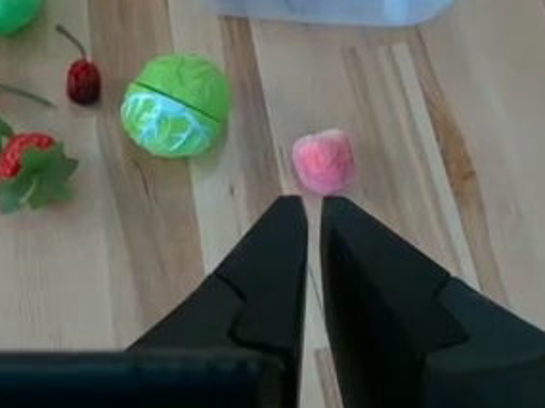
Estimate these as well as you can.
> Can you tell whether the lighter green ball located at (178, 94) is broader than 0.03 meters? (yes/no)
yes
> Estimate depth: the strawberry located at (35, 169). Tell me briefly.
Relative to the camera, the strawberry located at (35, 169) sits at a depth of 0.284 meters.
